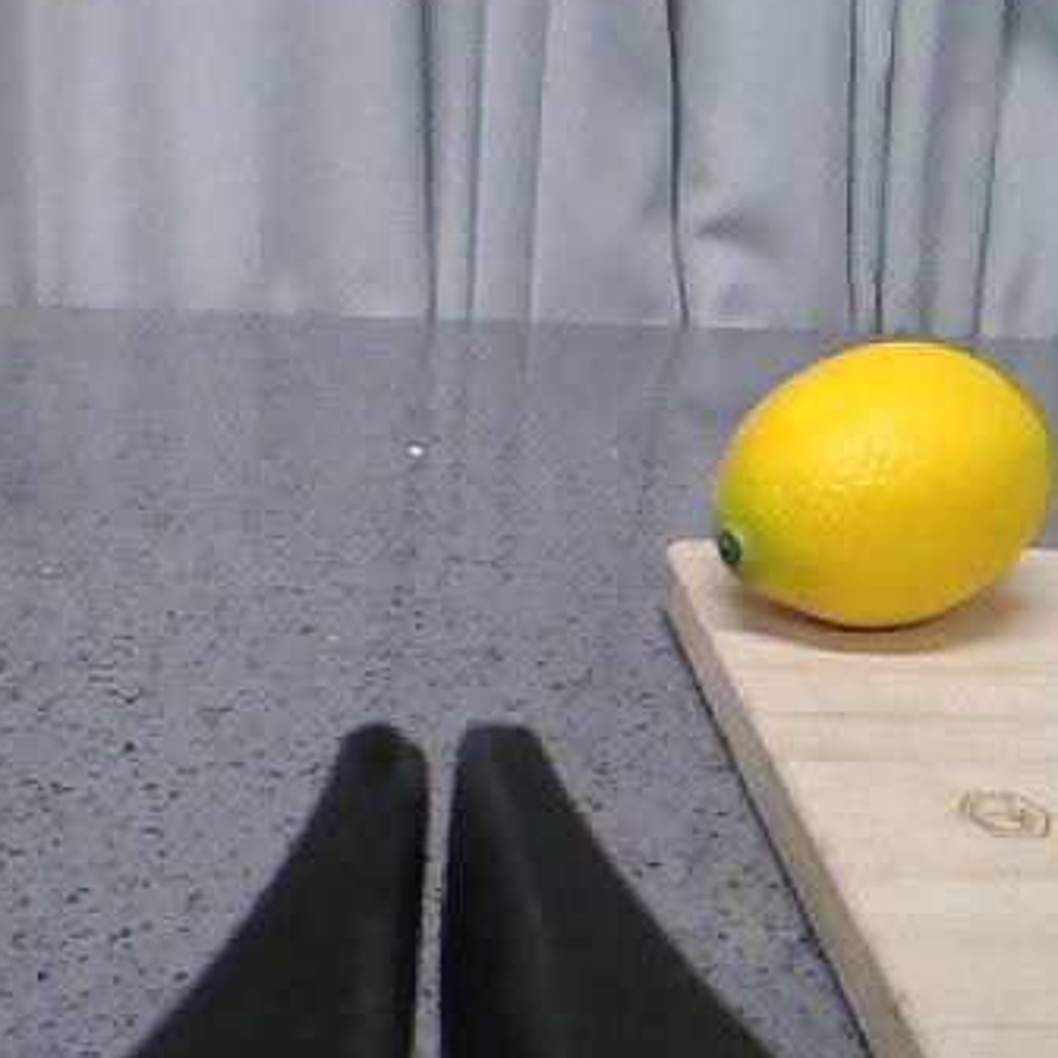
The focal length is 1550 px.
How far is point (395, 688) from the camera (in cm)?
37.8
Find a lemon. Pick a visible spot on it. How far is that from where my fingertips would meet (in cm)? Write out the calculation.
Where the fingertips would meet: at (437, 838), depth ≈ 11.6 cm
Lemon: at (883, 483), depth ≈ 35.1 cm
Ahead = object depth - fingertip depth = 35.1 - 11.6 = 23.5 cm
Right of the fingertips ≈ 10.0 cm
Down from the fingertips ≈ -1.4 cm
Total distance = √(ahead² + right² + down²) = √(23.5² + 10.0² + (-1.4)²) = 25.6 cm
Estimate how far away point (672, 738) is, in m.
0.36
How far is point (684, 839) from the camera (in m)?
0.32
